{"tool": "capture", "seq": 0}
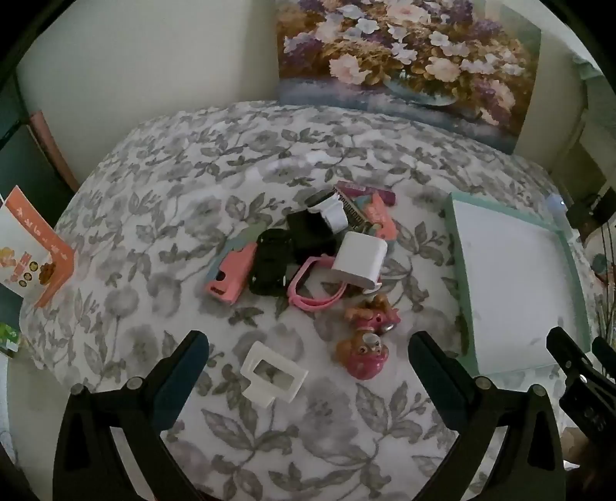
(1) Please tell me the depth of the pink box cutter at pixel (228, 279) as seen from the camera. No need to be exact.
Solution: 23cm
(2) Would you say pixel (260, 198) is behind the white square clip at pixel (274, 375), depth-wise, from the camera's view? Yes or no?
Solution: yes
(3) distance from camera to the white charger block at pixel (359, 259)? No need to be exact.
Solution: 21cm
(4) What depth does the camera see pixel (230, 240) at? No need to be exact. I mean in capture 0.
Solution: 26cm
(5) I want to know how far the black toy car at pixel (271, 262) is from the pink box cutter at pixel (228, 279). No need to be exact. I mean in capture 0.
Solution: 5cm
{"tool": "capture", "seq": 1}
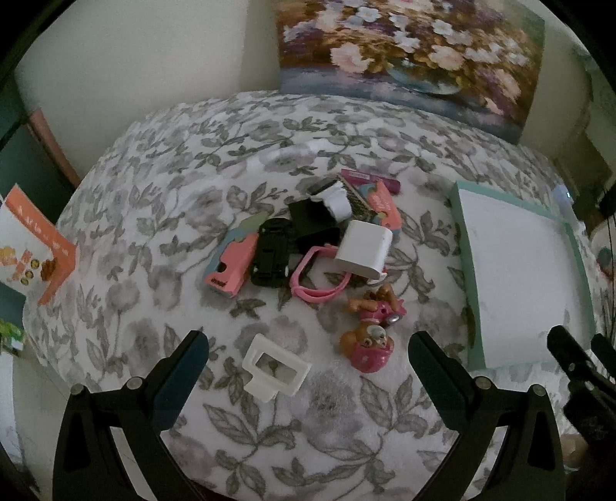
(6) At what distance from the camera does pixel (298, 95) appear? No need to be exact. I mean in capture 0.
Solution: 44cm
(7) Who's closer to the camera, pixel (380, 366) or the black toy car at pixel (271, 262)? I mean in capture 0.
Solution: pixel (380, 366)
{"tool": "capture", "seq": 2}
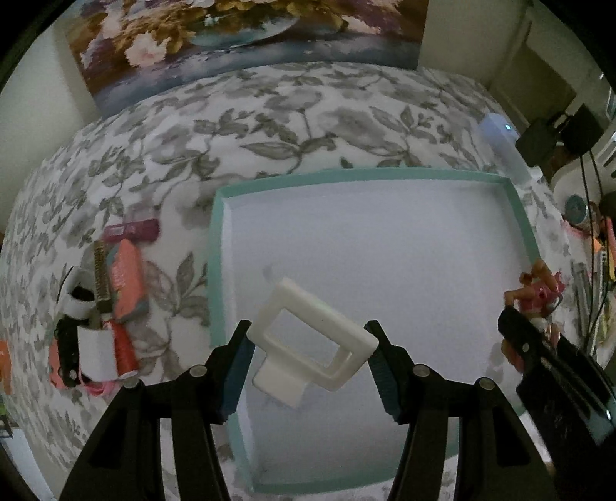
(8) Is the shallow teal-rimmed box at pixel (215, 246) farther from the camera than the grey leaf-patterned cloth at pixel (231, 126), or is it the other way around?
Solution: the grey leaf-patterned cloth
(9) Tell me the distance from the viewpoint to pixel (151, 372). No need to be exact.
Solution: 16cm
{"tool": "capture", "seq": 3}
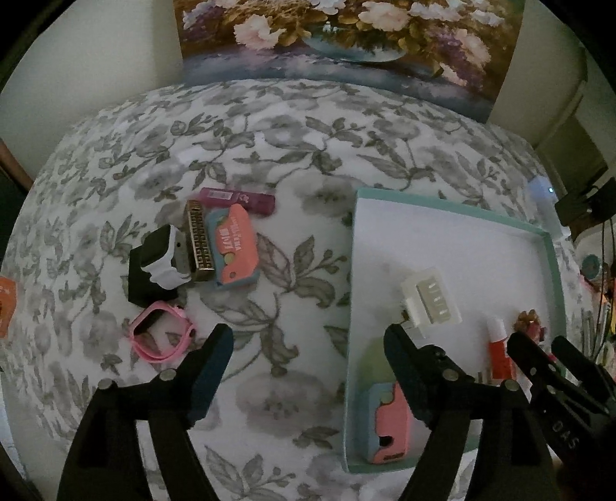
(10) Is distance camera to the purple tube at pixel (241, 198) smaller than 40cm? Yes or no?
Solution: yes
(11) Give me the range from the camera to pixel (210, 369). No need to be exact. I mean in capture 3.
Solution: 8cm
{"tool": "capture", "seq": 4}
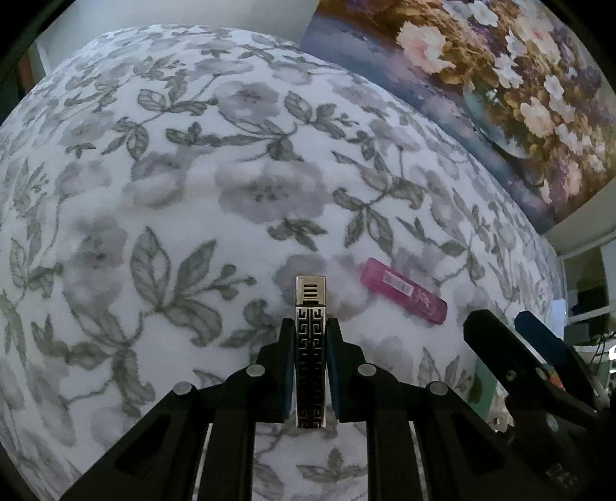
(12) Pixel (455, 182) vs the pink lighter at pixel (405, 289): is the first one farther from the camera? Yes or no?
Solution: yes
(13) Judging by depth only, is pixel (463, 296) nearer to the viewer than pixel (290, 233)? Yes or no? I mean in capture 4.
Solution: no
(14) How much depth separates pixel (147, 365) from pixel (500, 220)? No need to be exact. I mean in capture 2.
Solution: 3cm
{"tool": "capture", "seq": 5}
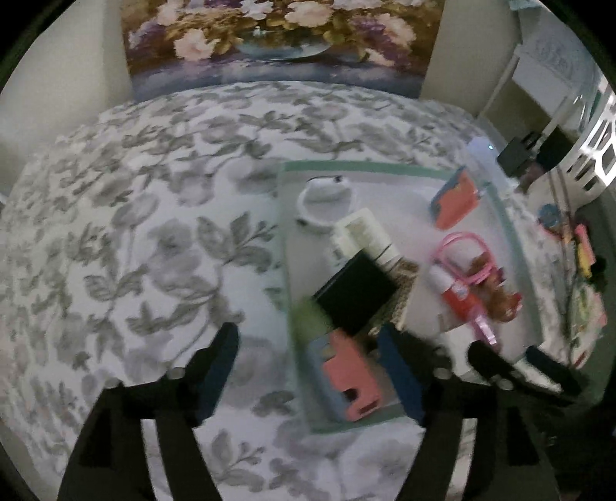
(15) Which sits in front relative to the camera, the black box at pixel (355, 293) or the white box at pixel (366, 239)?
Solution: the black box
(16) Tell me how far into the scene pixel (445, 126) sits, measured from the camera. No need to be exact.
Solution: 34cm
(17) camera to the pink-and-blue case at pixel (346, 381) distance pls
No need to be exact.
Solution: 15cm
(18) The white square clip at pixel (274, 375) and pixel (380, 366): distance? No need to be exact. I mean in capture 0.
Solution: 10cm
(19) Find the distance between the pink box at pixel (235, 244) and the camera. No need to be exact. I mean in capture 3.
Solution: 19cm
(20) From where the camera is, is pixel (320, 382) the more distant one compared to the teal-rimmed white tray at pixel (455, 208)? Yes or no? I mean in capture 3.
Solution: no
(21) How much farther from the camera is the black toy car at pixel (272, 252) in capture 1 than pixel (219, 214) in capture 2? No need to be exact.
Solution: 6cm
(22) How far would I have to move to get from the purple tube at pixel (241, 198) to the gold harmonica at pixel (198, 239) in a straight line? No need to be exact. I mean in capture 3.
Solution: 6cm
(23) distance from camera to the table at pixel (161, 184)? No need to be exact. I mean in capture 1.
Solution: 32cm
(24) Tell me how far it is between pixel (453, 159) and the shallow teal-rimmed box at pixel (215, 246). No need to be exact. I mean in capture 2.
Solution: 26cm
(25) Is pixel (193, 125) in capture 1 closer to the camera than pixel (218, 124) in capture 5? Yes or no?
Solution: no
